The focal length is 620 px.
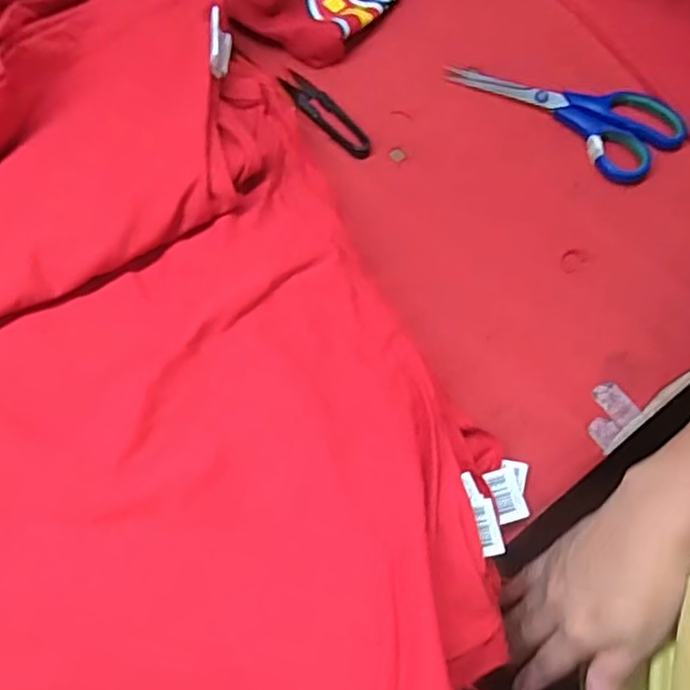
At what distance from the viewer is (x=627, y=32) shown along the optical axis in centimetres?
55.7

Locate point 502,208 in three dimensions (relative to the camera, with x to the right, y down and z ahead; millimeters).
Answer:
(118, -99, 480)

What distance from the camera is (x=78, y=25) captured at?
0.465m

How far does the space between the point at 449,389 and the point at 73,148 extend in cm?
30.7

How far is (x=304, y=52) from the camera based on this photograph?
517 millimetres

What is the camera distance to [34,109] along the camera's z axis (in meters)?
0.452

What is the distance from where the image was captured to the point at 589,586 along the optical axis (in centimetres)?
34.7

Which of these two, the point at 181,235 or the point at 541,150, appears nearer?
the point at 181,235

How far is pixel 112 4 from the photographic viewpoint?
0.466 metres

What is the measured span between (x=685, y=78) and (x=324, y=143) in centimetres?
30.8

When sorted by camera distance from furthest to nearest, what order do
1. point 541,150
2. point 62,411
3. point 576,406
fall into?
point 541,150
point 576,406
point 62,411

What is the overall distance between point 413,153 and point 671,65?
23.8 centimetres

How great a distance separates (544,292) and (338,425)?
18.4 cm

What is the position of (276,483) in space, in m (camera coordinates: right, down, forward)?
(-0.043, 0.087, 0.377)

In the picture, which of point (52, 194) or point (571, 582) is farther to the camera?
point (52, 194)

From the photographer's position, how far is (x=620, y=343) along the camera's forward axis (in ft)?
1.438

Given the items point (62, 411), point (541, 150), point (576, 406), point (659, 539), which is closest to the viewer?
point (659, 539)

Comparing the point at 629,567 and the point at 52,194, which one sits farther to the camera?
the point at 52,194

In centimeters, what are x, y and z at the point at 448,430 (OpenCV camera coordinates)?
(6.5, 5.6, 38.9)

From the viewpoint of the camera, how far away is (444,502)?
13.99 inches

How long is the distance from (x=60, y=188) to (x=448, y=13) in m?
0.347

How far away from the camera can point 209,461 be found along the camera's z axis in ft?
1.249

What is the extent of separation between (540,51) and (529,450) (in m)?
0.355
